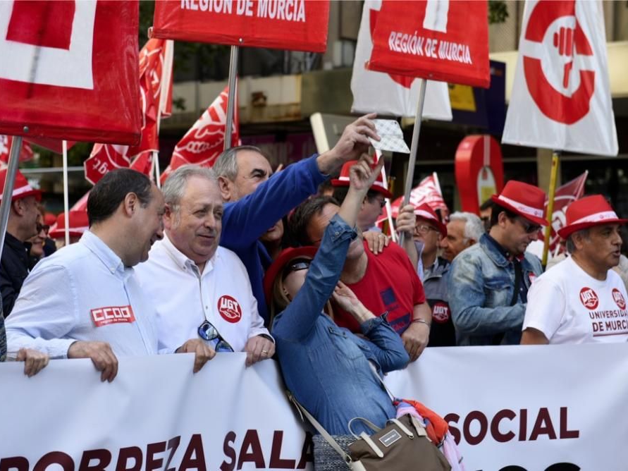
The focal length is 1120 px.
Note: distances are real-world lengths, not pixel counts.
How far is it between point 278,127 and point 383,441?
749 inches

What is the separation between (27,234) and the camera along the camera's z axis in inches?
264

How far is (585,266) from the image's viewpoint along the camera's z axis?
239 inches

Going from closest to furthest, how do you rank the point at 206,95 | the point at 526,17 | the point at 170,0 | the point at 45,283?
the point at 45,283
the point at 170,0
the point at 526,17
the point at 206,95

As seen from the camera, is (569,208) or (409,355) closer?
(409,355)

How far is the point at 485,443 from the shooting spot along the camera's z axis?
5.37m

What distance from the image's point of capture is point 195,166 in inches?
178

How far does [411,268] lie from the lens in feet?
17.0

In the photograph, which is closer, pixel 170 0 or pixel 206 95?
pixel 170 0

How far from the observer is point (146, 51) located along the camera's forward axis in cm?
947

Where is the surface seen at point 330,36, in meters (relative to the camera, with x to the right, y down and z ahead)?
(0.33, -4.02, 22.58)

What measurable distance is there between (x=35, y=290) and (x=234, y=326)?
885mm

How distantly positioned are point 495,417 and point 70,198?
770 inches

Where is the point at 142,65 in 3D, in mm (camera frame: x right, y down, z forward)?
(-1439, -1431, 9415)

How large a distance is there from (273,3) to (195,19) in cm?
42

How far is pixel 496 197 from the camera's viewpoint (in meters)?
6.55

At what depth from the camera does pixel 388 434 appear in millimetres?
4114

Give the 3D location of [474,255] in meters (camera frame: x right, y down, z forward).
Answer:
(0.91, 0.11, 6.35)

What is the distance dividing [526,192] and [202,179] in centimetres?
265

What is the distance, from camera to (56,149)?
345 inches

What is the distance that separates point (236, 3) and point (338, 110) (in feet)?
45.5

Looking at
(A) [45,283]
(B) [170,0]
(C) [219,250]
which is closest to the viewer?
(A) [45,283]

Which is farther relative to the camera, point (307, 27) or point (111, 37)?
point (307, 27)
